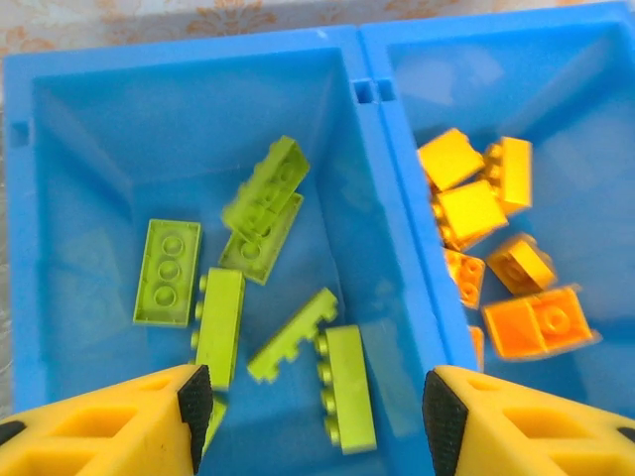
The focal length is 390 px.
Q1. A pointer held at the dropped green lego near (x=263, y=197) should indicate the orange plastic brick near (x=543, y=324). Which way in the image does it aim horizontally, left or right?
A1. right

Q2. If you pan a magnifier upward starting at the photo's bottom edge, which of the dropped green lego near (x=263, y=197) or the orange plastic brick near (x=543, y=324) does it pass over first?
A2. the orange plastic brick

